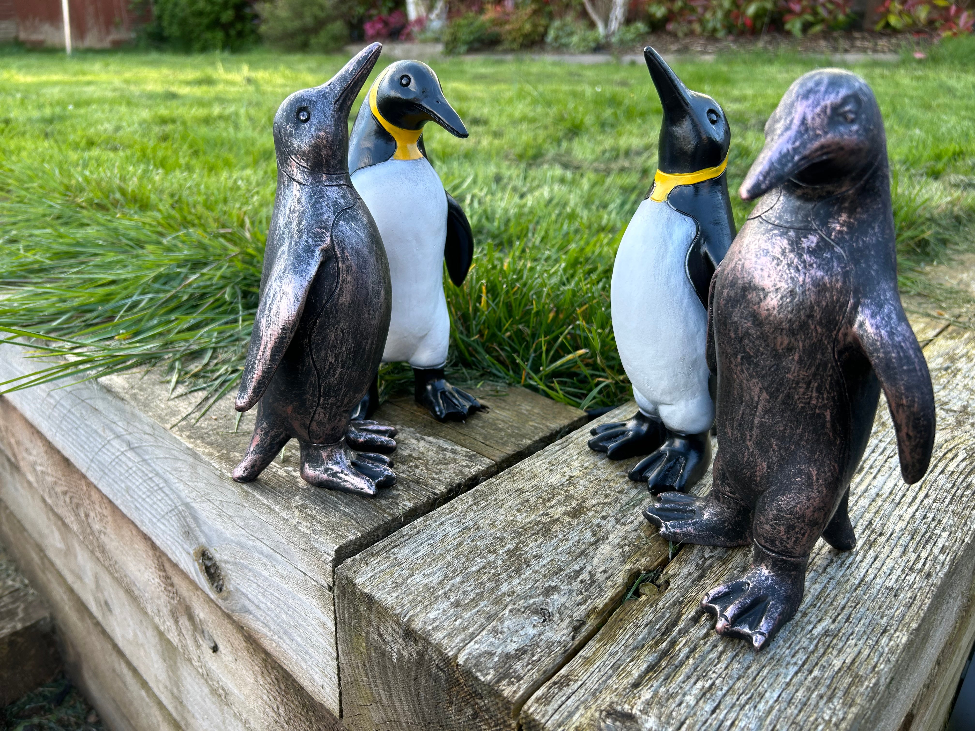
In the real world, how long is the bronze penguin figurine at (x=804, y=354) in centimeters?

29 centimetres

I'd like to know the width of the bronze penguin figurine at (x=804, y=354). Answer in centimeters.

11 centimetres

